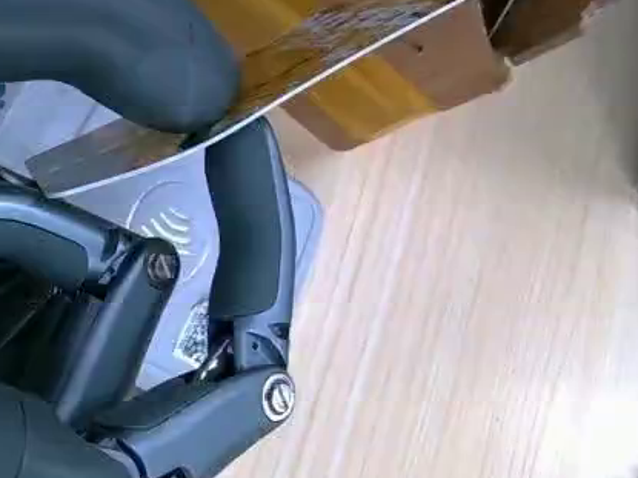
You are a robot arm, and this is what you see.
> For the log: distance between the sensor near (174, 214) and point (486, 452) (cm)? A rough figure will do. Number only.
19
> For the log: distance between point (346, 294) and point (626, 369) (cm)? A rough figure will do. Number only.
19
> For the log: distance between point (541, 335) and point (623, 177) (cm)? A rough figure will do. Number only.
12
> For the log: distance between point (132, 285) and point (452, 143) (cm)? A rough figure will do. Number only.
23
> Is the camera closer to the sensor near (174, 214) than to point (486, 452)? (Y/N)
Y.
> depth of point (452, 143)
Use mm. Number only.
327
